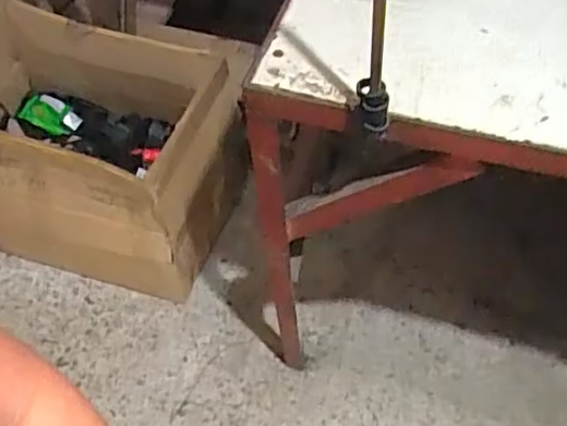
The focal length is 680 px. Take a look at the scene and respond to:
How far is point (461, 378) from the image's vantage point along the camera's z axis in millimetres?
1297

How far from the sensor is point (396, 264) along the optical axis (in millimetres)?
1438

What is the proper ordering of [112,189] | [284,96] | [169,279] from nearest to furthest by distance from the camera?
[284,96] → [112,189] → [169,279]

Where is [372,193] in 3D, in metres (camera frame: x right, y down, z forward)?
(0.104, -0.023, 0.807)

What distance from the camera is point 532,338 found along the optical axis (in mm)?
1464

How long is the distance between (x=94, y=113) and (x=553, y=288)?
106.1 centimetres

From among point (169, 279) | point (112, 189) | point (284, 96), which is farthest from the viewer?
point (169, 279)

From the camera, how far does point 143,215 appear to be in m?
1.220

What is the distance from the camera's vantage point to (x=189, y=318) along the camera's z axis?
4.607ft

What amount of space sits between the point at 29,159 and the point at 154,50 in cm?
31.3

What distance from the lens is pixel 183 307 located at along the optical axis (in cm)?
141.8

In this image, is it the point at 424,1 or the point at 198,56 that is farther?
the point at 198,56

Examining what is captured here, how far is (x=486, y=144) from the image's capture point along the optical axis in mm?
685

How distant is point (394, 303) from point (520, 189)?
34.5 centimetres

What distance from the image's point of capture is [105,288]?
144.7cm

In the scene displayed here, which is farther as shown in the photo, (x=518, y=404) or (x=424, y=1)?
(x=518, y=404)

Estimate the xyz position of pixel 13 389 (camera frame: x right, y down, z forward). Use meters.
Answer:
(-0.136, 0.088, 0.346)

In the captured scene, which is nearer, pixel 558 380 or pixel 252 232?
pixel 558 380

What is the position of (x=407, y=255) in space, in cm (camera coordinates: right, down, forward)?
(25.7, 8.8, 143.5)

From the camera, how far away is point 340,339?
135.1cm

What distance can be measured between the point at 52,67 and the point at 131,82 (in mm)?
202

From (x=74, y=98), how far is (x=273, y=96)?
0.922m

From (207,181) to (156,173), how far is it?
18.09 inches
